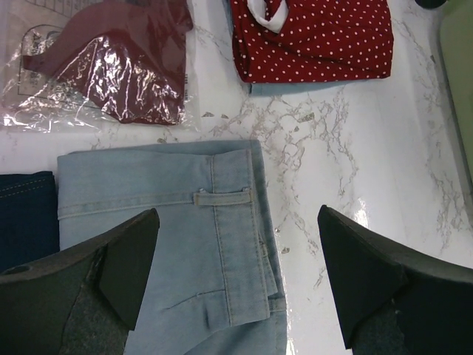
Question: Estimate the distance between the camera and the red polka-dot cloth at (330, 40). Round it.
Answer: 34 centimetres from the camera.

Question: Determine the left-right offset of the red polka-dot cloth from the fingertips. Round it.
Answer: 11 centimetres to the right, roughly.

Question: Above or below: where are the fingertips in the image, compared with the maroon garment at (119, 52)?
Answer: In the image, the fingertips are below the maroon garment at (119, 52).

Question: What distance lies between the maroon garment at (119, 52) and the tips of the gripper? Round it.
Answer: My estimate: 24 centimetres.

